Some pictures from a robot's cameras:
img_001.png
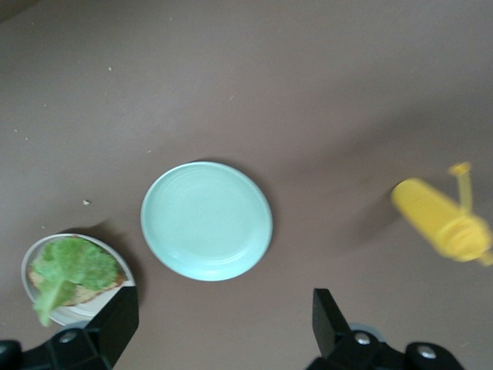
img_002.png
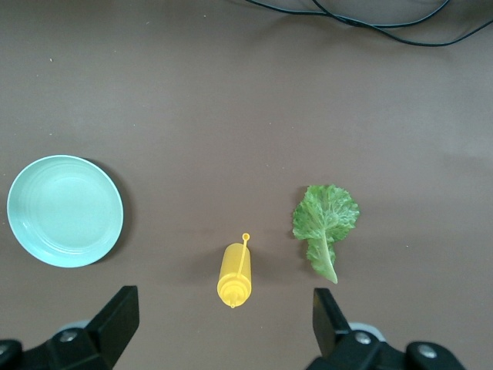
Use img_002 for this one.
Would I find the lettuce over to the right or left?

right

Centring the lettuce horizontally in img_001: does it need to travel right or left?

right

